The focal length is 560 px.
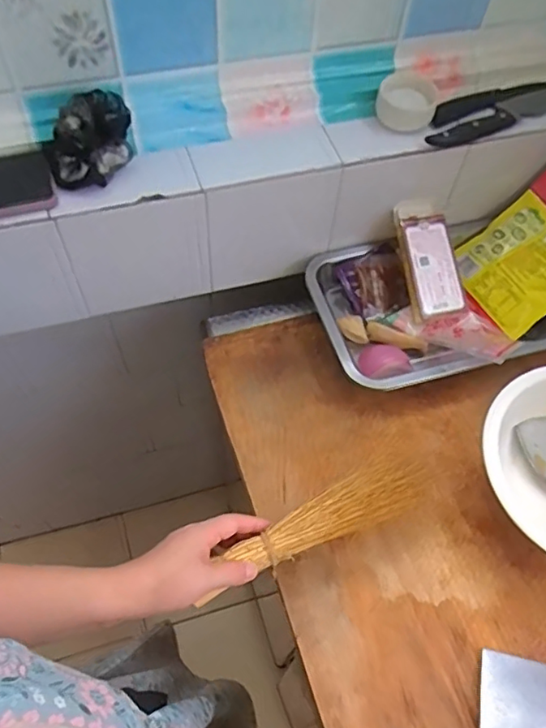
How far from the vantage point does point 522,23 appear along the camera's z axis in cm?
69.4

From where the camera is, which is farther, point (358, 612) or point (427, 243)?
point (427, 243)

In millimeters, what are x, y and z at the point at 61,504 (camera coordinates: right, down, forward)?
(-459, 306, 1182)

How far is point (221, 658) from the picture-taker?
117.2 cm

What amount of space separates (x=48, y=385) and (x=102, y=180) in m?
0.429

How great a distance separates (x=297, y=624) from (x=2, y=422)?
0.657m

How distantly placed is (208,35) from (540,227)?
1.409 feet

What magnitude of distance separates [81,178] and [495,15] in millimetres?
489

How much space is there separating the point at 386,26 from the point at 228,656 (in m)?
1.150

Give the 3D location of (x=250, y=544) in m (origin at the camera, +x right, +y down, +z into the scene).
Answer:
(-0.021, 0.165, 0.492)

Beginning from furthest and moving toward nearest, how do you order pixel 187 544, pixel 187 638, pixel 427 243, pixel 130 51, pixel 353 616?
1. pixel 187 638
2. pixel 427 243
3. pixel 130 51
4. pixel 353 616
5. pixel 187 544

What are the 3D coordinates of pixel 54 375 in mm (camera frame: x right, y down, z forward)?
(-339, 21, 871)

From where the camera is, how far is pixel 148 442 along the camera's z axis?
1117mm

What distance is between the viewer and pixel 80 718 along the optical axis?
0.278 meters

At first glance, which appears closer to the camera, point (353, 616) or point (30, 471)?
point (353, 616)

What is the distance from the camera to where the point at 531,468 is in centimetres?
58.5

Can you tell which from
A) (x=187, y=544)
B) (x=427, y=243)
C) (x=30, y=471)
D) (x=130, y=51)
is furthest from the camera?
(x=30, y=471)

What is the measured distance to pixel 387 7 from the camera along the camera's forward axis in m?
0.631

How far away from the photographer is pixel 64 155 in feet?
1.859

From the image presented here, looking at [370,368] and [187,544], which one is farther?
[370,368]

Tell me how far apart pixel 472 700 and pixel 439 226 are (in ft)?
1.655

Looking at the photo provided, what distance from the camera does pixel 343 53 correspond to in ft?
2.138

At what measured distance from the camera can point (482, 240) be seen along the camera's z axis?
0.729 metres
